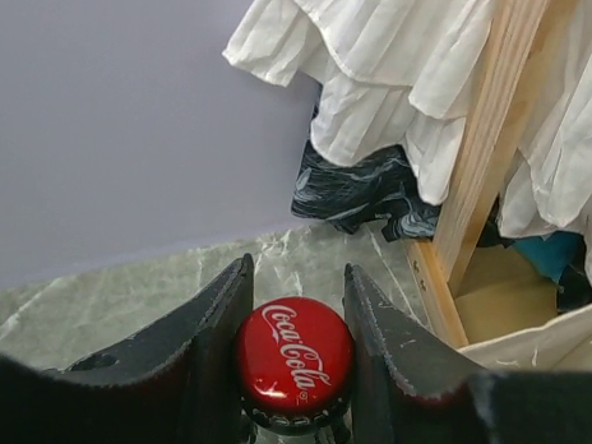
How far off is the spot at pixel [277, 311] from whoever took this picture?
1. 214 mm
2. 116 mm
3. 63 mm
4. 34 mm
-> 2.
Range to the spot at pixel [200, 328]?
1. 191 mm
2. 391 mm
3. 800 mm
4. 93 mm
-> 4.
What's the camera depth reading for the spot at pixel [345, 124]?
1. 382 mm
2. 827 mm
-> 1.
I'd like to know how much farther the spot at pixel [193, 93] is than the spot at pixel [283, 311] from where the camera is.
1. 314 mm
2. 166 mm
-> 1.
I want to know how far the spot at pixel [73, 75] is from the spot at pixel [283, 311].
1. 176 mm
2. 359 mm
3. 43 mm
4. 87 mm
-> 2.
Find the distance between the spot at pixel [12, 286] and the camera.
1. 1207 mm
2. 833 mm
3. 396 mm
4. 575 mm
-> 4.
Let me know the depth of the spot at pixel [73, 75].
1. 399 mm
2. 819 mm
3. 195 mm
4. 95 mm
-> 1.
